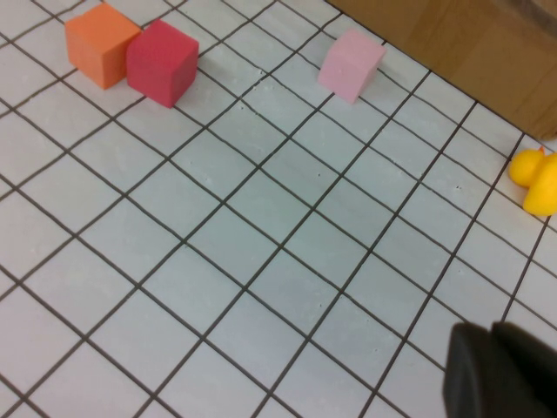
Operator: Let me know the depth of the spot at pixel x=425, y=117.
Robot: About 0.420 metres.
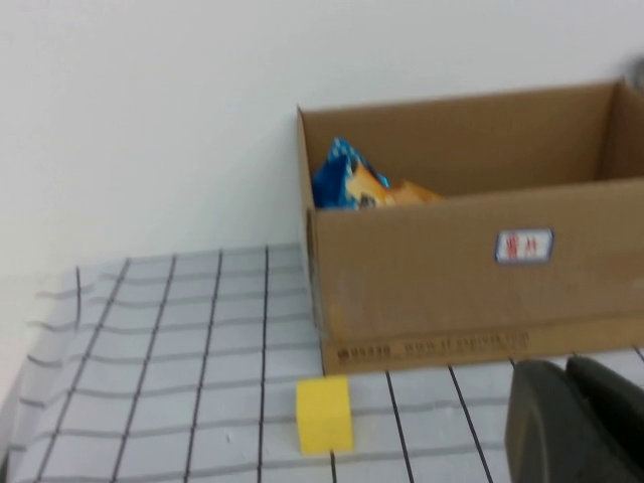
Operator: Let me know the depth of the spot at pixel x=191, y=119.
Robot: About 0.576 metres.
